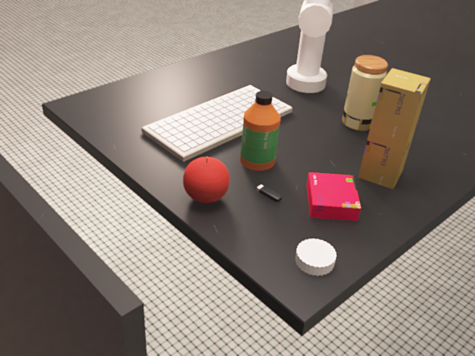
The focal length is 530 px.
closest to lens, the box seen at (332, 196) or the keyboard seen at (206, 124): the box
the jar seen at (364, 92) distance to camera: 106 cm
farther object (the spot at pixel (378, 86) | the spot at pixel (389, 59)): the spot at pixel (389, 59)
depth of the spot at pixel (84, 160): 238 cm
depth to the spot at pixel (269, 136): 94 cm
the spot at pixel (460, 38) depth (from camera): 158 cm
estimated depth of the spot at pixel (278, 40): 148 cm
